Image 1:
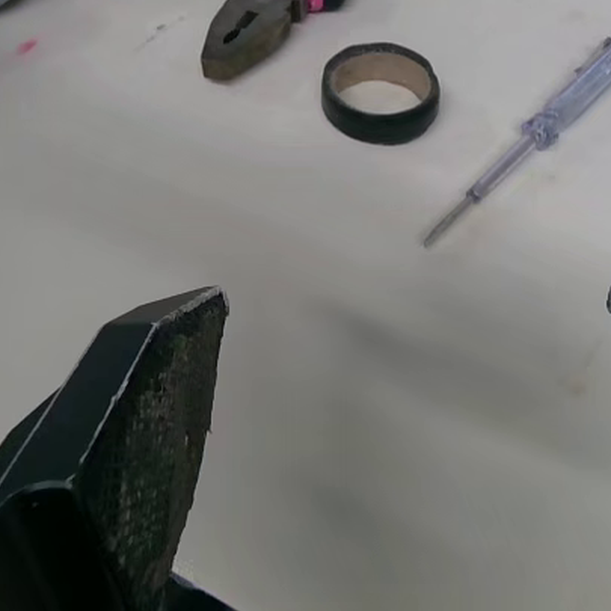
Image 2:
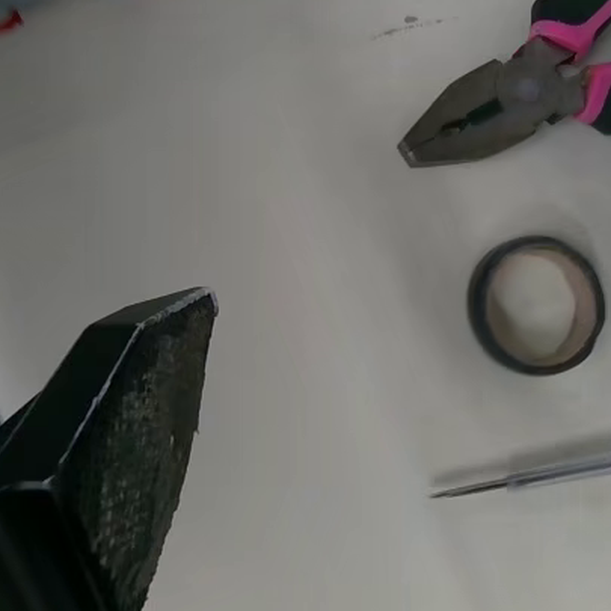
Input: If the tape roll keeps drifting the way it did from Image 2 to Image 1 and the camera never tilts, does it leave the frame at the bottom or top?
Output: top
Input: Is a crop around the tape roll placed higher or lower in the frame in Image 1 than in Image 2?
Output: higher
